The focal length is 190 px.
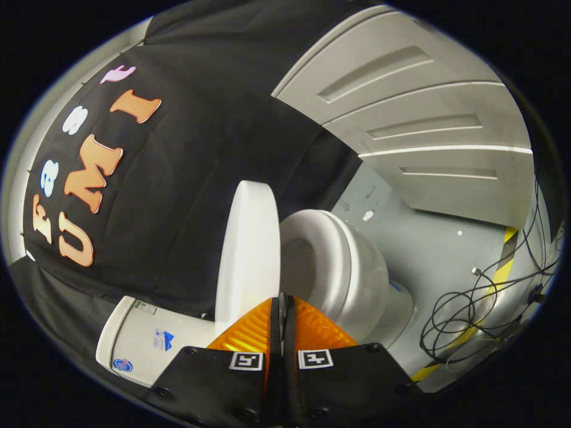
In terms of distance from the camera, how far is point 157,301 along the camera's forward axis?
2.734 ft

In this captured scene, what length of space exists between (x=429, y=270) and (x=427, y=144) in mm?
417

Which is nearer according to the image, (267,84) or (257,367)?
(257,367)

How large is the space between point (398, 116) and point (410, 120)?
0.071 ft

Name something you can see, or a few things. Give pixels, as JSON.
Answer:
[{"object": "raised toilet lid", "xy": [247, 249]}]

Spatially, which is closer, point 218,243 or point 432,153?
point 432,153

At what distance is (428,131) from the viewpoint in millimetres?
217

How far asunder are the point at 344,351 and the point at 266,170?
89.5 centimetres

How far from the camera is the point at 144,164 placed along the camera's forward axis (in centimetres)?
68.8

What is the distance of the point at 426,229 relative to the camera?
19.97 inches

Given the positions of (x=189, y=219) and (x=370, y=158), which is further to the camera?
(x=189, y=219)

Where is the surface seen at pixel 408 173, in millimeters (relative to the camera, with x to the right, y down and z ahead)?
(278, -109, 371)

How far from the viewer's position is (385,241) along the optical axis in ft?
2.052

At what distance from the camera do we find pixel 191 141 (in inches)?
29.38

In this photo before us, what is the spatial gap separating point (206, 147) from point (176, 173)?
0.188m

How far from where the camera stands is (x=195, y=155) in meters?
0.768

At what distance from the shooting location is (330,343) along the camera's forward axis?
7.7cm

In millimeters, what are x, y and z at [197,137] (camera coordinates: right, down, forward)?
(-394, -402, 751)
